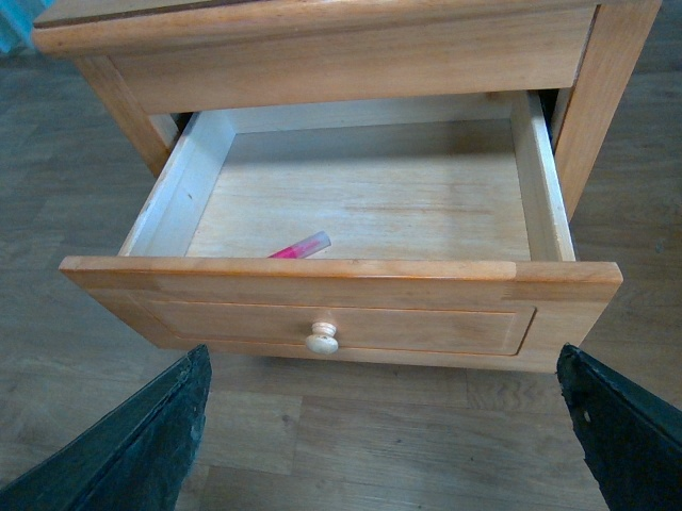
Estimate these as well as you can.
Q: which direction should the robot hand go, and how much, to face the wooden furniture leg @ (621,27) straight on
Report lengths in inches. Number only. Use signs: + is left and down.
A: [-7.0, -2.5]
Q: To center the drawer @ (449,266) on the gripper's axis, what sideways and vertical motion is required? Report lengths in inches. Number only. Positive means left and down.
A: [-2.2, 2.3]
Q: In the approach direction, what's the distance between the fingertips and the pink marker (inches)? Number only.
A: 11.1
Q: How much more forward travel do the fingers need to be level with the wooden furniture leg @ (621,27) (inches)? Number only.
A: 9.7
